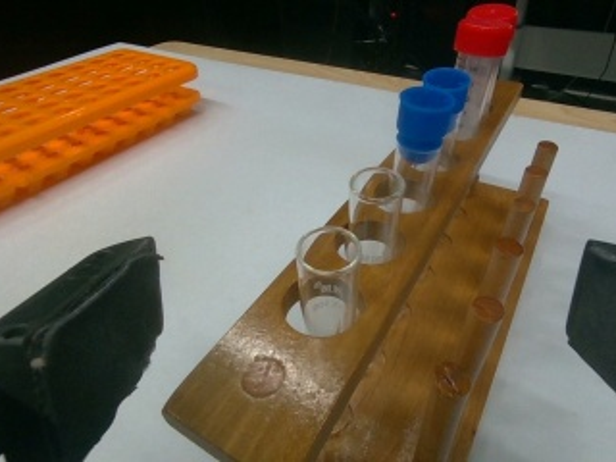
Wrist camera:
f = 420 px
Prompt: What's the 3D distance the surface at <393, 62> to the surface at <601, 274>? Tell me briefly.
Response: I'd say 2151 millimetres.

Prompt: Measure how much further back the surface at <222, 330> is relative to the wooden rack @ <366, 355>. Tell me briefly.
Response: 112 millimetres more distance.

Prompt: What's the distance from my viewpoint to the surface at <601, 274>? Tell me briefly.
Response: Close to 73 millimetres.

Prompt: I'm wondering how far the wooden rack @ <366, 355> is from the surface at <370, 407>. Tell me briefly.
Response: That's roughly 72 millimetres.

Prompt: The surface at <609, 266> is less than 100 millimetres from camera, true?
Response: Yes

